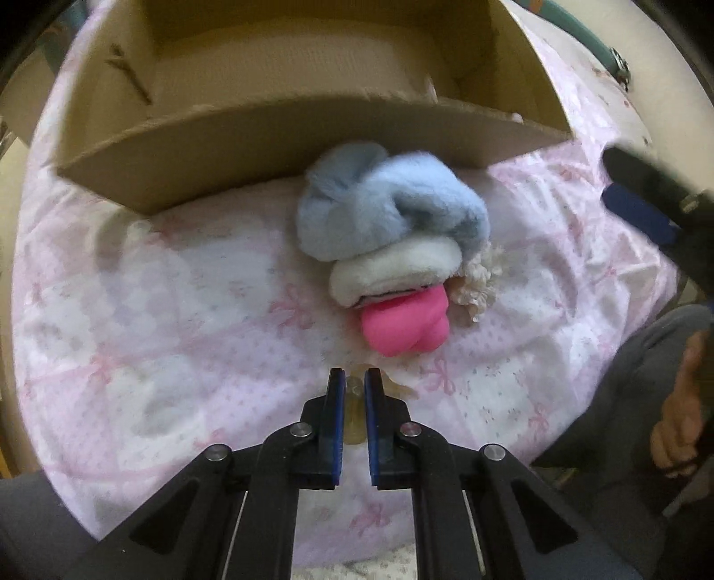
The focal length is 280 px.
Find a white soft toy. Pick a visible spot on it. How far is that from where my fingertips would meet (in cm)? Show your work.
Where the fingertips would meet: at (353, 375), depth ≈ 13.1 cm
White soft toy: at (420, 260), depth ≈ 10.4 cm
Ahead = object depth − fingertip depth = 10.4 − 13.1 = -2.7 cm
Right of the fingertips ≈ 2.6 cm
Down from the fingertips ≈ -5.1 cm
Distance = √(ahead² + right² + down²) = √((-2.7)² + 2.6² + (-5.1)²) = 6.3 cm
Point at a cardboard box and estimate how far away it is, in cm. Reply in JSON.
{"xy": [192, 99], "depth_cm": 13.3}
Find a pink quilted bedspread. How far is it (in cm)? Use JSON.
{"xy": [169, 335], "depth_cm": 12.2}
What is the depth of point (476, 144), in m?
0.138
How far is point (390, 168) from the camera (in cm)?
9.4
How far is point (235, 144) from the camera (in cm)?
9.2
